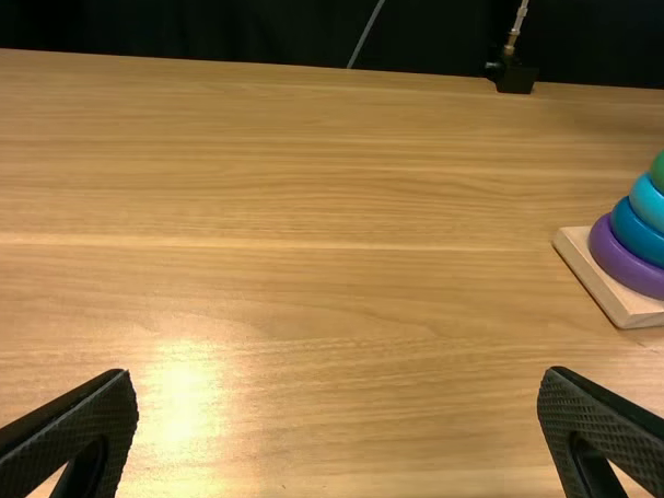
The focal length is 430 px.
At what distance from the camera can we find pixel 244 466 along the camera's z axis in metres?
0.198

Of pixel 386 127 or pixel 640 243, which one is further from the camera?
pixel 386 127

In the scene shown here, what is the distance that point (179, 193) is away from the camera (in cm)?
34.7

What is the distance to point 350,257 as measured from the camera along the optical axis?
30.8 centimetres

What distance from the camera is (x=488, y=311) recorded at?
28.0 cm

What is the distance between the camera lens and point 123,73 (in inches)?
20.03

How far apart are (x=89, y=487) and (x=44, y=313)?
22.8 cm

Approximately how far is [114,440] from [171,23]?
60.3cm

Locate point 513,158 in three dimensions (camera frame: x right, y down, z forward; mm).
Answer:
(184, -92, 432)

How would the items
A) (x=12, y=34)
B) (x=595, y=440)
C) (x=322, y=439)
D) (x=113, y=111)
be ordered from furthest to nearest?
(x=12, y=34) > (x=113, y=111) > (x=322, y=439) > (x=595, y=440)

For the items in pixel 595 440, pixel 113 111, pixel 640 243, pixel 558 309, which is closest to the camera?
pixel 595 440

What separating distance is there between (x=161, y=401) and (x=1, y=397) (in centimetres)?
7.8

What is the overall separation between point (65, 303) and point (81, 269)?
29 mm

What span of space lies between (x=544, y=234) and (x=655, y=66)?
0.486 metres

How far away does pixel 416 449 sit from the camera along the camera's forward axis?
0.210 meters

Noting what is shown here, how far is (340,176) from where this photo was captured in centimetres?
38.3

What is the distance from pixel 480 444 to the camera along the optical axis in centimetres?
21.4

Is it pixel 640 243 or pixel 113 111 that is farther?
pixel 113 111

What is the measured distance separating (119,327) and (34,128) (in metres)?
0.275

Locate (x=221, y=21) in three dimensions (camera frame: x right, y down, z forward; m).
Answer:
(-0.144, -0.296, 0.551)

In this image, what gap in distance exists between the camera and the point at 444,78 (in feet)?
1.897

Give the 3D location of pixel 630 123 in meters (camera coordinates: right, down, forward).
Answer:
(0.367, -0.155, 0.518)
